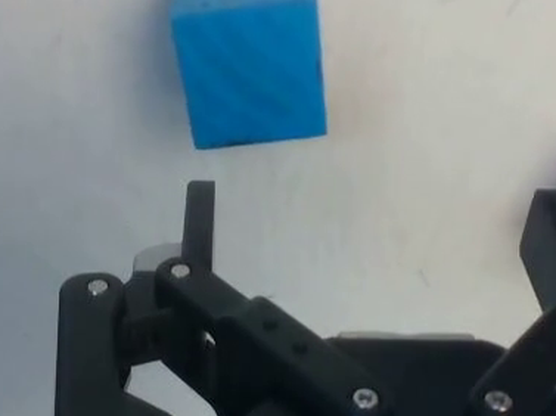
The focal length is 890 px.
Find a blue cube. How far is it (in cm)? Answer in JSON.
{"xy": [244, 19], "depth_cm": 29.9}
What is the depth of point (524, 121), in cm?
37.9
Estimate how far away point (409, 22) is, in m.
0.353
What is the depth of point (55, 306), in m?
0.437
